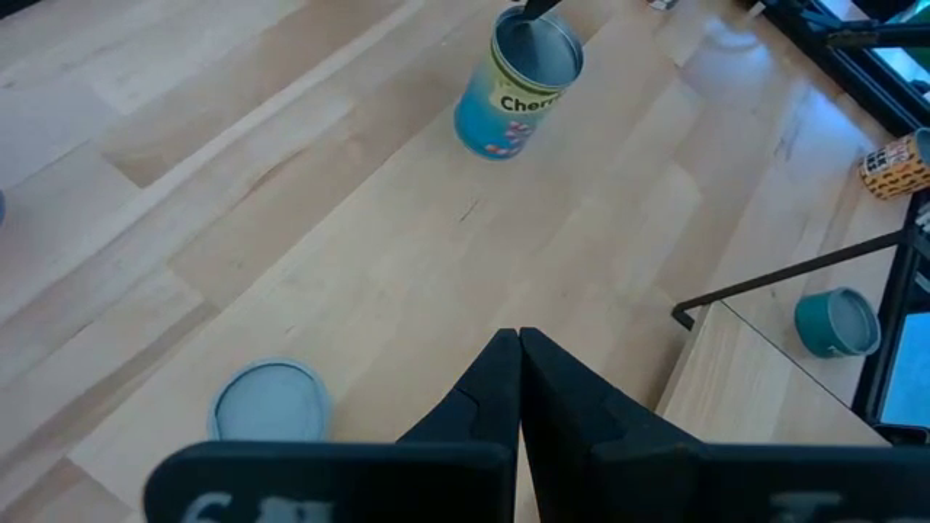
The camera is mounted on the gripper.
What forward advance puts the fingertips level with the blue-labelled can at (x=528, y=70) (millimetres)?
241 millimetres.
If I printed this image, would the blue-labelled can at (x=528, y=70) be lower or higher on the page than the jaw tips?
The blue-labelled can at (x=528, y=70) is higher in the image.
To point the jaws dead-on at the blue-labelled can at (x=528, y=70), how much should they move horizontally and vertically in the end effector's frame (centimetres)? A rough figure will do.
Move 3 centimetres right and 7 centimetres up.
